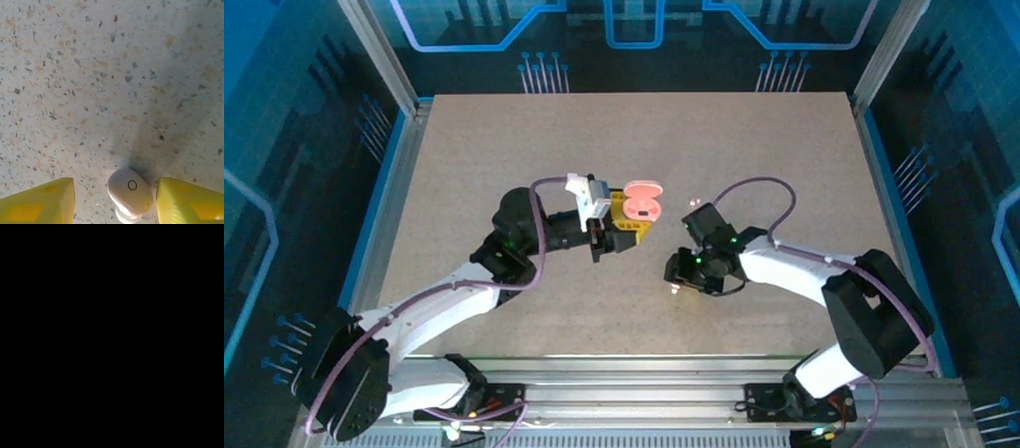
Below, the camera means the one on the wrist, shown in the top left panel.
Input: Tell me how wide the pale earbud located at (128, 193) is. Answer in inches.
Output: Something like 0.6 inches.
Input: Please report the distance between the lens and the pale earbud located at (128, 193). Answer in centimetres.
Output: It's about 9.5 centimetres away.
